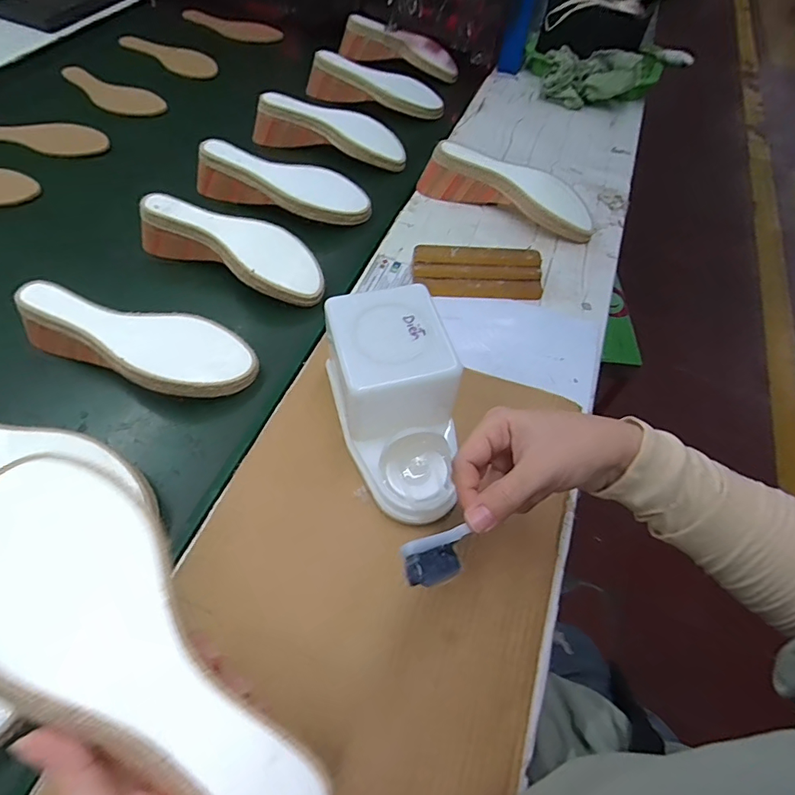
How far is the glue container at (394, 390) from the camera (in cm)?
40.6
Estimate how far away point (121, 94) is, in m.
0.805
